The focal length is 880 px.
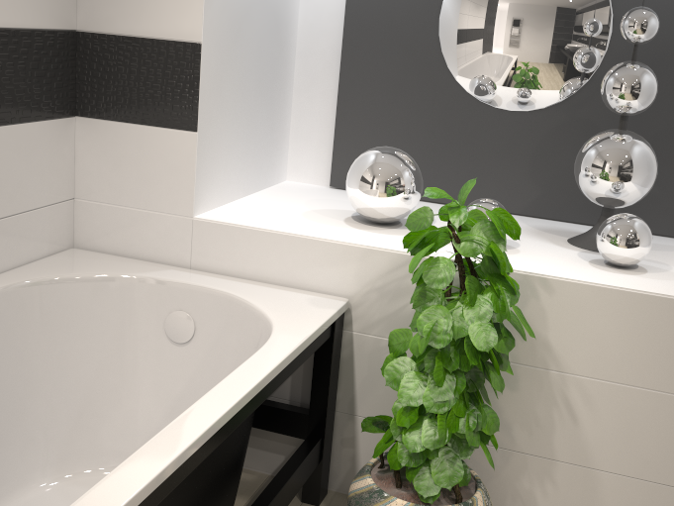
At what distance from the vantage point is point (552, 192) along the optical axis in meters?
3.29

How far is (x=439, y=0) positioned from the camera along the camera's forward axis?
3.27 m

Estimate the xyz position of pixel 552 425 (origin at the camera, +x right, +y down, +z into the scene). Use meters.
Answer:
(0.64, 0.51, 2.63)

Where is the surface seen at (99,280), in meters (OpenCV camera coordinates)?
(-0.75, 0.09, 2.75)

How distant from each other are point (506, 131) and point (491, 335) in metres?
1.24

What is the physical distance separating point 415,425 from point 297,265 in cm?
68

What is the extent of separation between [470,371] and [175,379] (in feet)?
3.16

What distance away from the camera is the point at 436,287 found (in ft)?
7.39

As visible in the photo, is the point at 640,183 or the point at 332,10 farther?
the point at 332,10

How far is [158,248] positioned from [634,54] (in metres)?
1.67

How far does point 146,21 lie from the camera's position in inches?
108

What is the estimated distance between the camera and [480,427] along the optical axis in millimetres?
2358

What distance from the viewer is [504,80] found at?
3.23 m

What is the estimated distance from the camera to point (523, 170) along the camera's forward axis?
3.31 m

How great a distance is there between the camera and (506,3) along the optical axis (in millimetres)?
3148

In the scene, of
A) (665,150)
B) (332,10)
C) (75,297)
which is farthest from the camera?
(332,10)

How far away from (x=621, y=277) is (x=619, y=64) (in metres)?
0.71

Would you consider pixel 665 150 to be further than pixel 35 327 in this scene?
Yes

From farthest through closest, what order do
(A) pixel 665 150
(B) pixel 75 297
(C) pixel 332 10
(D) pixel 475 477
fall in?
1. (C) pixel 332 10
2. (A) pixel 665 150
3. (B) pixel 75 297
4. (D) pixel 475 477

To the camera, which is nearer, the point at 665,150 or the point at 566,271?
the point at 566,271

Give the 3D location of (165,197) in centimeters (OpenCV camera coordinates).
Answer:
(-56, -18, 287)

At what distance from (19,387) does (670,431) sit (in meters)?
1.91

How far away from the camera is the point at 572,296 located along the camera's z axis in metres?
2.53
